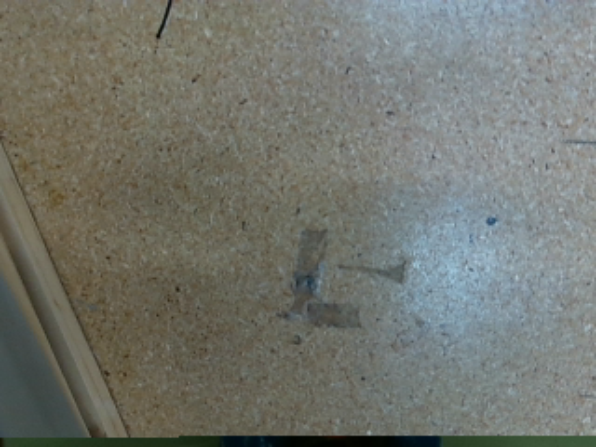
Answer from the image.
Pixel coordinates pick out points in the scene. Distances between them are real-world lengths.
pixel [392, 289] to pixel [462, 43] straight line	10.3 cm
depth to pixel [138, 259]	25.6 cm
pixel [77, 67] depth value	23.9 cm
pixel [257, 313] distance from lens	25.5 cm
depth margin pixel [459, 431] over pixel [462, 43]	3.8 cm
